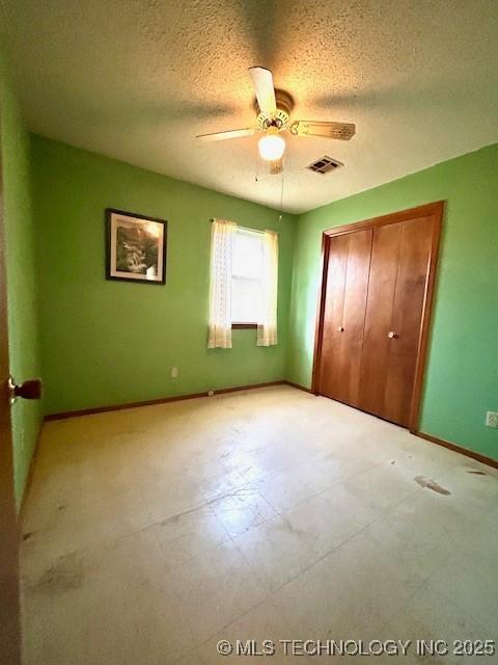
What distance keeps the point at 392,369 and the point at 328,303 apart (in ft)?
3.63

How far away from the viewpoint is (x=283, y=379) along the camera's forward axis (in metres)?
4.04

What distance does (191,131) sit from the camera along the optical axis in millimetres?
2033

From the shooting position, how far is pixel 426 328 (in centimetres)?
246

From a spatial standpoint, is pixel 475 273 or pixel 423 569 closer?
pixel 423 569

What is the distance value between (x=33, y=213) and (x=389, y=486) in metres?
3.41

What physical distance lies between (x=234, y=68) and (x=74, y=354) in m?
2.52

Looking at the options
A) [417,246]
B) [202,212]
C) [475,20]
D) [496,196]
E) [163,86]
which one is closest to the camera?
[475,20]

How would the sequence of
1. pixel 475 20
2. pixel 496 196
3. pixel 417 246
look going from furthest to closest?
pixel 417 246
pixel 496 196
pixel 475 20

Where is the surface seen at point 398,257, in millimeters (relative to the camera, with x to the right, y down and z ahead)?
(1498, -751, 2682)

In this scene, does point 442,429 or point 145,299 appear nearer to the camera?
point 442,429

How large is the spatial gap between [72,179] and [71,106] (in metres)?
0.68

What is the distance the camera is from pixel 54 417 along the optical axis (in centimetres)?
248

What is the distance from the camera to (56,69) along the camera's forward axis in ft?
5.02

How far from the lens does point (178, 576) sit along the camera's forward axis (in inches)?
43.9

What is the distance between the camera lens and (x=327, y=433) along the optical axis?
248cm

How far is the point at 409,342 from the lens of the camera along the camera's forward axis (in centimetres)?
262

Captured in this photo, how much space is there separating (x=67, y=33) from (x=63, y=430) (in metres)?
2.61

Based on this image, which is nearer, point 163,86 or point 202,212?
point 163,86

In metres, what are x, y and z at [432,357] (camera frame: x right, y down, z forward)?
(1.67, 0.23, 2.44)

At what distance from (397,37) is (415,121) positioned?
67 centimetres

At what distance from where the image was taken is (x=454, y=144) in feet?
6.75

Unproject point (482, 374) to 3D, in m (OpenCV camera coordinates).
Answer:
(1.87, 0.34, 2.14)
